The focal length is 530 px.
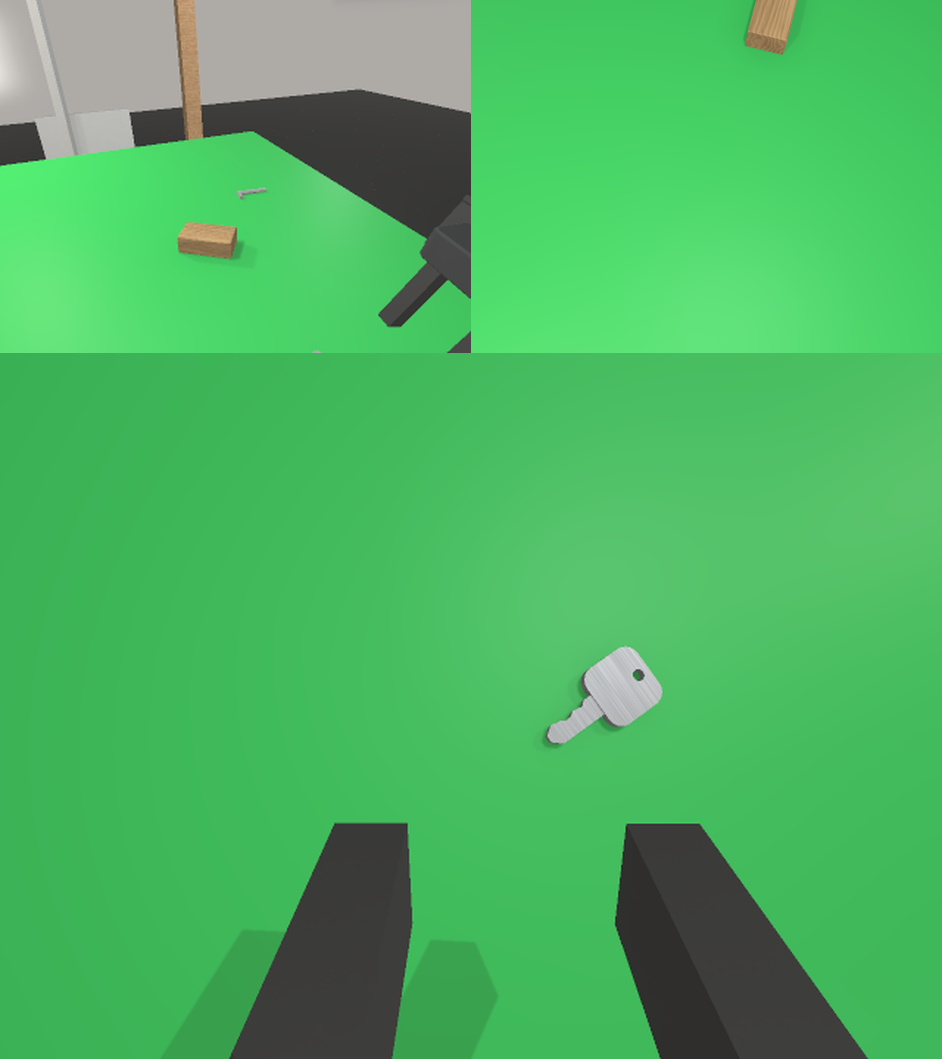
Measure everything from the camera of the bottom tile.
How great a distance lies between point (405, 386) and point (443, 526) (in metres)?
0.052

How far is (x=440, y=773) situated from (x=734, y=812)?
0.098 metres

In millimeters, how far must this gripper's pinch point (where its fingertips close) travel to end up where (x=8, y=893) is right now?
137

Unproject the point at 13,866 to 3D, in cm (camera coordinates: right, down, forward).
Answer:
(-12.1, 4.3, 14.2)

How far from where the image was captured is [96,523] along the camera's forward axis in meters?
0.160

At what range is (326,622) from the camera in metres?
0.166

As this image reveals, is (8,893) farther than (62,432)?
No

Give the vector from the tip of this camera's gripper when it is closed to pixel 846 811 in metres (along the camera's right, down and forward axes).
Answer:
(0.119, 0.004, 0.081)

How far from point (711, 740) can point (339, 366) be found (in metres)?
0.178

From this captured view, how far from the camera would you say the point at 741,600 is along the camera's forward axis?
18.9 centimetres

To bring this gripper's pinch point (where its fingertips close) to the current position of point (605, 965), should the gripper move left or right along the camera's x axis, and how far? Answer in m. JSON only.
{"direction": "right", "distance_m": 0.032}

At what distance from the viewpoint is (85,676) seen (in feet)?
0.501

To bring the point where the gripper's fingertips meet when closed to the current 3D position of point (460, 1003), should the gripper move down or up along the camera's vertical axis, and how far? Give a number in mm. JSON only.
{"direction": "down", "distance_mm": 54}

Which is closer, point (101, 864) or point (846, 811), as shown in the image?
point (101, 864)

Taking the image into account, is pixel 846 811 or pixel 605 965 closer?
pixel 605 965

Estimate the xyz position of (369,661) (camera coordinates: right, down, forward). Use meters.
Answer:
(-0.032, -0.013, 0.166)

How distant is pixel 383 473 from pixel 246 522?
0.153 feet

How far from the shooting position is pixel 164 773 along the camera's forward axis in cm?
15.1

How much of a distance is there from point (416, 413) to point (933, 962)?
0.252 m

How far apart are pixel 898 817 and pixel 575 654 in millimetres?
126

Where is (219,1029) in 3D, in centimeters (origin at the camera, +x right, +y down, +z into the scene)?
(-6.7, 8.7, 14.3)

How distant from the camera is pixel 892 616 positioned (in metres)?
0.198

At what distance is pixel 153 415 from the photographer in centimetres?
16.9

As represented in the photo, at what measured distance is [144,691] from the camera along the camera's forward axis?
154mm

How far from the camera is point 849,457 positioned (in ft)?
0.680
